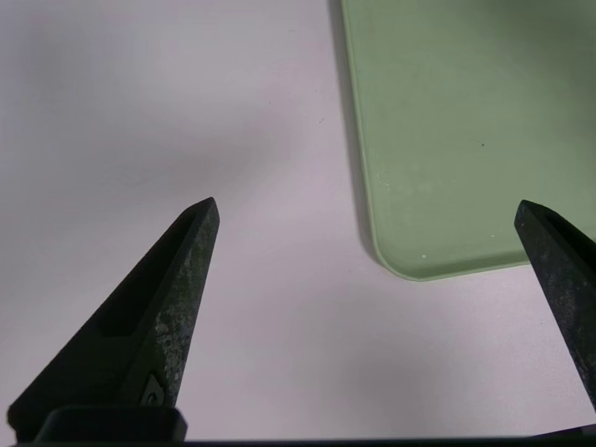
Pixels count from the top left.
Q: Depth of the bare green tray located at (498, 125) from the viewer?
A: 26.9 cm
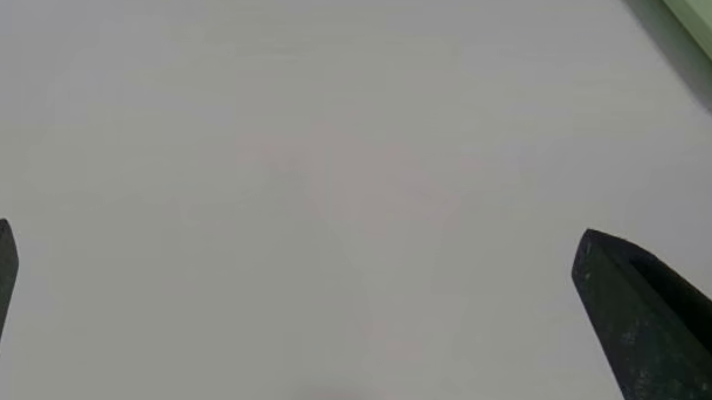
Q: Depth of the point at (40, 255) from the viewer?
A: 22.2 cm
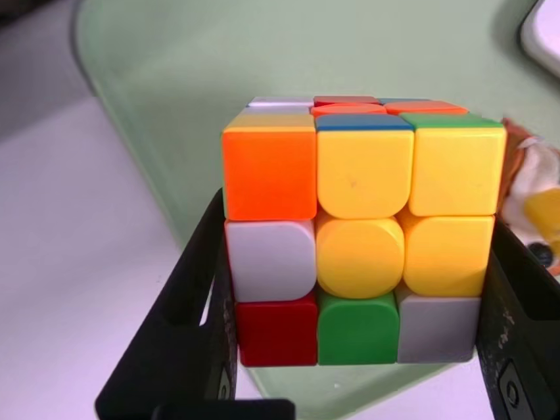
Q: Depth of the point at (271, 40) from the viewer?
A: 22.8 cm
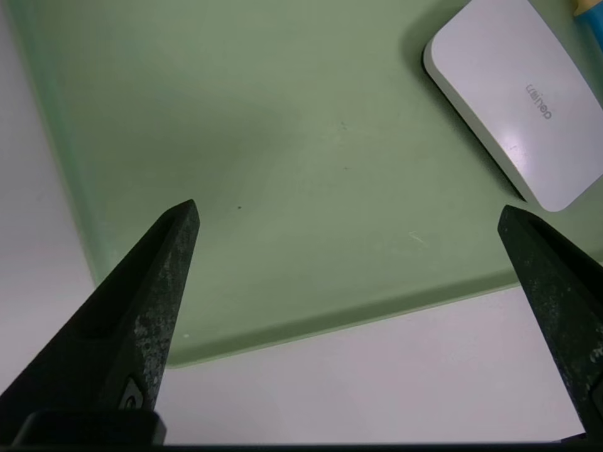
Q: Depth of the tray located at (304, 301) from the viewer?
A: 26.1 cm
